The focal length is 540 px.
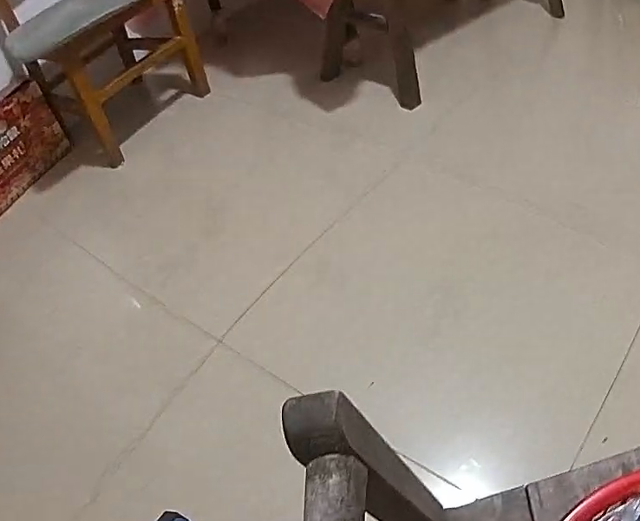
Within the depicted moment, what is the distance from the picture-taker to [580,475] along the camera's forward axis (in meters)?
0.380

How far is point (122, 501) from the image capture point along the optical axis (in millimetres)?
718

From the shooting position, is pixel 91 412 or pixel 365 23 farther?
pixel 365 23

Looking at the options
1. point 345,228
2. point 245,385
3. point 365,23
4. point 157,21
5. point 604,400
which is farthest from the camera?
point 157,21

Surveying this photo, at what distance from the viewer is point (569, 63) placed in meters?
1.272

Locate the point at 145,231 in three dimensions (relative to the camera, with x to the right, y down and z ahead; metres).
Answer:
(-0.378, -0.073, 1.116)

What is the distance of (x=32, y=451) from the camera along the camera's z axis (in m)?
0.816

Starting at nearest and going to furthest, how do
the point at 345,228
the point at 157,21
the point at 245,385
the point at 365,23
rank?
the point at 245,385, the point at 345,228, the point at 365,23, the point at 157,21

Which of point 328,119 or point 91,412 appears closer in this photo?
point 91,412

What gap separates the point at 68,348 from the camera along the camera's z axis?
95.1 cm

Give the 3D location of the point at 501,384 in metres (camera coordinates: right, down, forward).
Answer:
(0.256, 0.172, 0.709)

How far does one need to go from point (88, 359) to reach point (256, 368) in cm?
34.8

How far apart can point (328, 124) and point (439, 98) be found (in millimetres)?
270

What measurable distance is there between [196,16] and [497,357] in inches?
60.65

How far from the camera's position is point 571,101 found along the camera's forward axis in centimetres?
114.9

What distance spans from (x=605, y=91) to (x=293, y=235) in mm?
859

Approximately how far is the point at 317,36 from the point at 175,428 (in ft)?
4.195

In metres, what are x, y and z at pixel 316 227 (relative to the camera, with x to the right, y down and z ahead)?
(-0.006, -0.061, 1.000)

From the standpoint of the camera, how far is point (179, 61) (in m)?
1.696

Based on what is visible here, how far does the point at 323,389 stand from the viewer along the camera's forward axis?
0.769 meters

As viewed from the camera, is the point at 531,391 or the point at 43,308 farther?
the point at 43,308

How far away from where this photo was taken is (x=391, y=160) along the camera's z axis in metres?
1.092

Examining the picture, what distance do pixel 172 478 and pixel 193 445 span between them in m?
0.061
